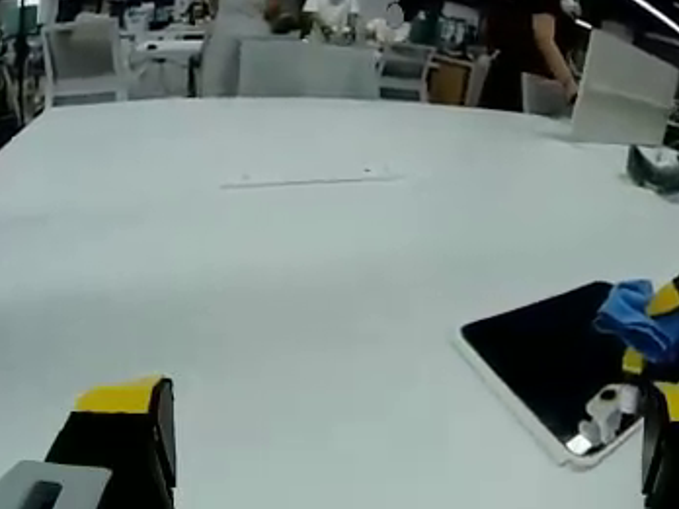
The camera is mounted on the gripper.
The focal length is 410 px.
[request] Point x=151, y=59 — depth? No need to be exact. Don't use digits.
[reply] Two hundred twenty-two centimetres.
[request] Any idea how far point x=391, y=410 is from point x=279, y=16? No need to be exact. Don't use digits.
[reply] Two hundred seventy-three centimetres.
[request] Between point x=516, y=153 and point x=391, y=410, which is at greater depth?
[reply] Point x=516, y=153.
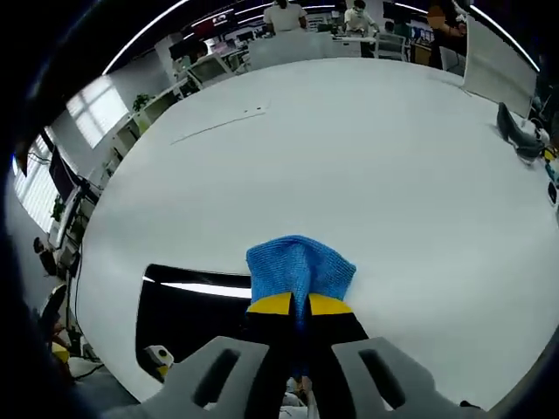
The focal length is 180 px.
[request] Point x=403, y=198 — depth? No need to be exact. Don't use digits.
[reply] Eighteen centimetres.
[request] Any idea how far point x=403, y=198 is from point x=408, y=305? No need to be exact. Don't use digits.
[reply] Twelve centimetres.
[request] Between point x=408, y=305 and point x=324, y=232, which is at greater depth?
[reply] Point x=324, y=232.
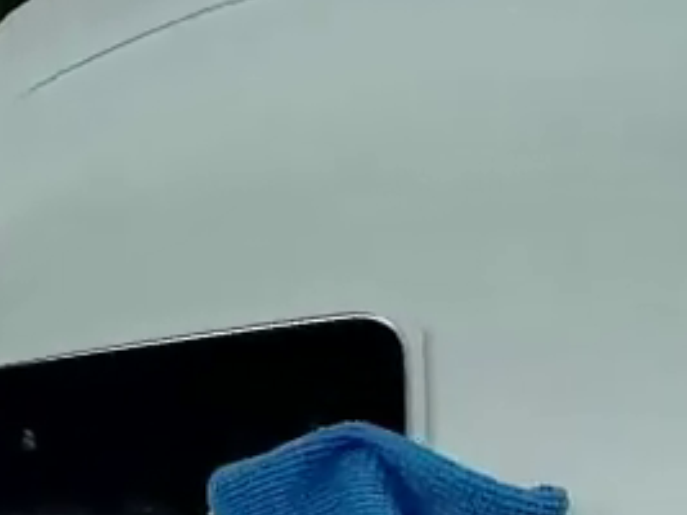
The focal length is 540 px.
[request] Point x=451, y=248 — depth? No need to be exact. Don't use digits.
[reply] Nineteen centimetres.
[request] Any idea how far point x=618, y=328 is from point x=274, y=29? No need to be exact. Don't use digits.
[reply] Thirty centimetres.
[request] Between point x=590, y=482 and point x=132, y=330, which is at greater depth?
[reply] Point x=132, y=330.
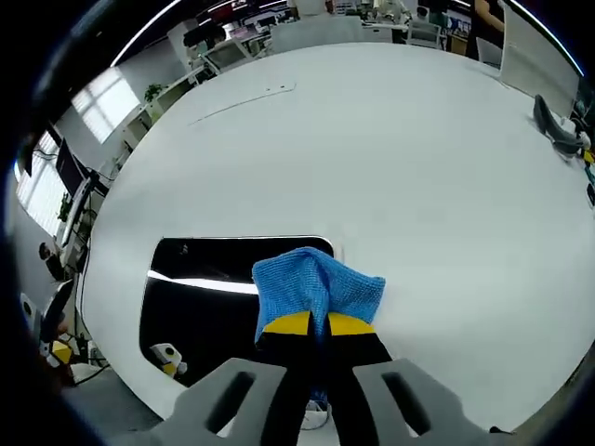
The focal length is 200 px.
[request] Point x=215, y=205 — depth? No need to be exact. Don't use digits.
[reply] Twenty-one centimetres.
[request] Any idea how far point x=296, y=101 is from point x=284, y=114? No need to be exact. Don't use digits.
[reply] Five centimetres.
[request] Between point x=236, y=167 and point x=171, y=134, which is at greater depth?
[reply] Point x=171, y=134.
